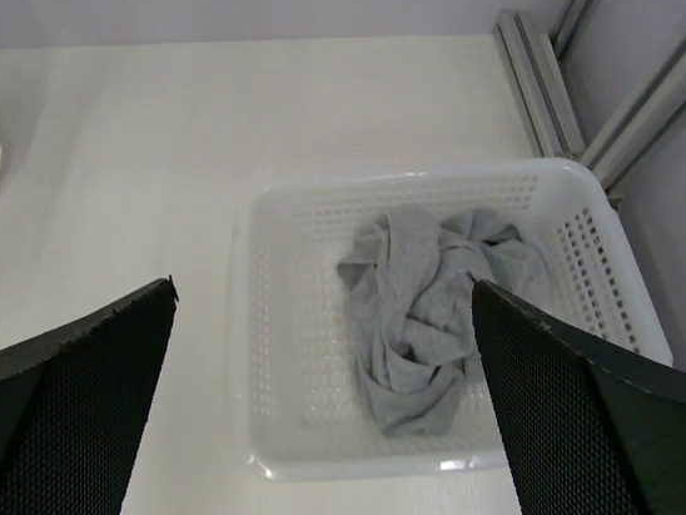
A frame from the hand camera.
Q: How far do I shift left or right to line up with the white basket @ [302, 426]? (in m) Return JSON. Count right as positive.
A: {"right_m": -0.024}
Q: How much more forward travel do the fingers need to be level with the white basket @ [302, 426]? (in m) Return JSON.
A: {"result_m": 0.068}
